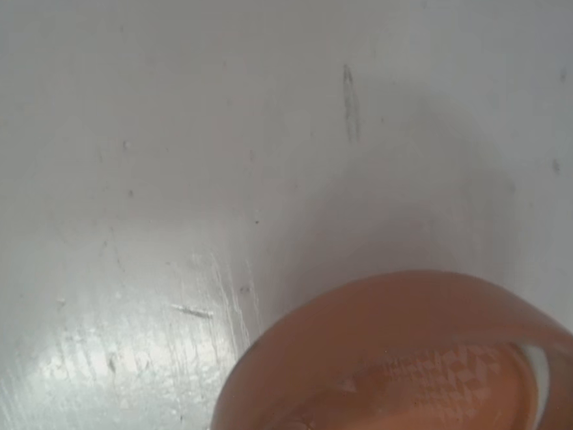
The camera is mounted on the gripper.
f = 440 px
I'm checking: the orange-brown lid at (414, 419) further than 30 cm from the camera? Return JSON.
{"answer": false}
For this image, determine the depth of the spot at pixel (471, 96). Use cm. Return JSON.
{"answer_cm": 11}
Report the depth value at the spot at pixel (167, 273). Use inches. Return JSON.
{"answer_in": 5}
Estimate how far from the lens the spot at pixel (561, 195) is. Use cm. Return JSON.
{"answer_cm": 12}
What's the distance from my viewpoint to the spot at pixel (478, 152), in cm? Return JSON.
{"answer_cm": 12}
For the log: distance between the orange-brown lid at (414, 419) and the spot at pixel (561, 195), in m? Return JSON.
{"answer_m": 0.06}
